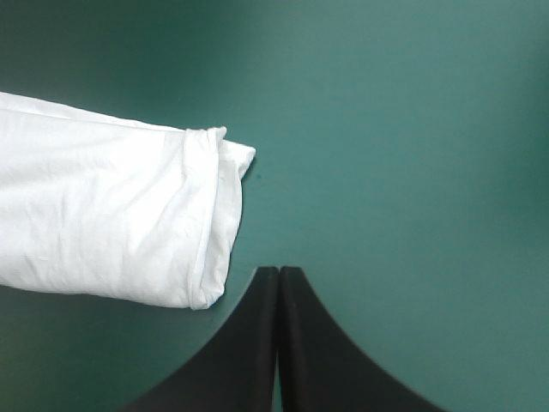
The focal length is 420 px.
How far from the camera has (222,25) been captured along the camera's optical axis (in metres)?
0.423

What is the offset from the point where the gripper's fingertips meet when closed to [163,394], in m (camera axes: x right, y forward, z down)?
(-0.017, -0.060, -0.002)

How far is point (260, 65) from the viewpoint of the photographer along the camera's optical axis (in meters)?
0.405

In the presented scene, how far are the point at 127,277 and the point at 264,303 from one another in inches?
10.43

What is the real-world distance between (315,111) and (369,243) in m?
0.129

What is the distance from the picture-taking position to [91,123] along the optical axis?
14.71 inches

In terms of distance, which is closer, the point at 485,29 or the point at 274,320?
the point at 274,320

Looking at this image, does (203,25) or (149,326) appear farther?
(203,25)

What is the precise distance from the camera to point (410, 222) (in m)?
0.345

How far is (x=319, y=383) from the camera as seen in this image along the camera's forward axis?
6.6cm

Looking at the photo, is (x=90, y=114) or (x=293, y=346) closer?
(x=293, y=346)

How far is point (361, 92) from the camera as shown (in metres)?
0.391

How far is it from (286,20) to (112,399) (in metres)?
0.362

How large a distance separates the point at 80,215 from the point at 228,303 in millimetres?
144

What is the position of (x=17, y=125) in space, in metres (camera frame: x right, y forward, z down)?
(-0.229, 0.383, -0.054)

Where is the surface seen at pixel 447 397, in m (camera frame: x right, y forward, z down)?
(0.122, 0.301, 0.149)

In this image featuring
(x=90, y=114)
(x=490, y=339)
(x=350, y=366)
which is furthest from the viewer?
(x=90, y=114)

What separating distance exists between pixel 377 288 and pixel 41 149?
30.7 cm

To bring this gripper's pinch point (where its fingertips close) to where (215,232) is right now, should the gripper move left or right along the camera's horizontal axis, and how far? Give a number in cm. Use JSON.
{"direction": "left", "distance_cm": 4.7}

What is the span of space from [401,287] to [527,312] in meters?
0.092

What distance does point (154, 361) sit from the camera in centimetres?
31.8

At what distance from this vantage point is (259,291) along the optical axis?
101mm

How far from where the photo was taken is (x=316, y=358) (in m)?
0.075

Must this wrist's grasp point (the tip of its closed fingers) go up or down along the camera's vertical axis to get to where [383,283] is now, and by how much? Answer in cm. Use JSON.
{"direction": "down", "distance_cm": 4.3}

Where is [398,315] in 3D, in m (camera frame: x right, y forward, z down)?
(0.094, 0.320, 0.097)

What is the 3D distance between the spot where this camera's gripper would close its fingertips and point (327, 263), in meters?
0.220

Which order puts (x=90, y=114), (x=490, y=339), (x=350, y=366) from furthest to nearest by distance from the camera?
(x=90, y=114) > (x=490, y=339) > (x=350, y=366)
